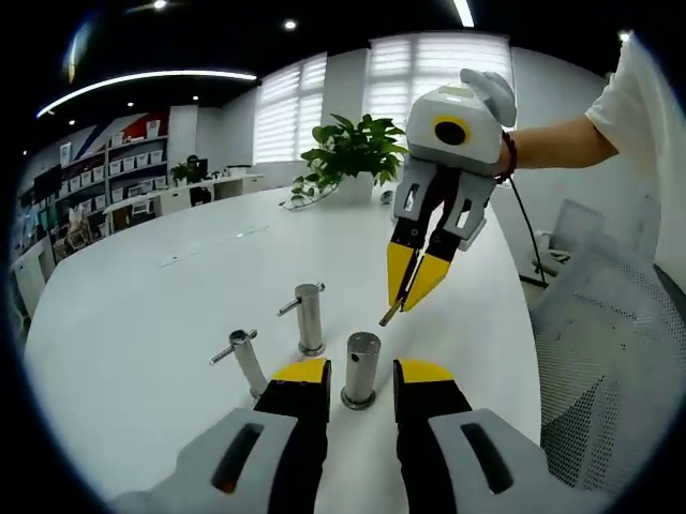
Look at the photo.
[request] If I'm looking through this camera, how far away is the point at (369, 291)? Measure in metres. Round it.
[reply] approx. 0.30 m
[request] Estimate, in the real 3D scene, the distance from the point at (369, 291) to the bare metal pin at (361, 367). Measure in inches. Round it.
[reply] approx. 7 in
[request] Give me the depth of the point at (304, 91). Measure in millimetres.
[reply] approx. 2739 mm
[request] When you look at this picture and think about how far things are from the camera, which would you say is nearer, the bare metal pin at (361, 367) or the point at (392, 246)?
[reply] the bare metal pin at (361, 367)
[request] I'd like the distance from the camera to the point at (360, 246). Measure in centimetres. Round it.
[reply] approx. 45 cm
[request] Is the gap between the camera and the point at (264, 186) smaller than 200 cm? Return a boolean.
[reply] false
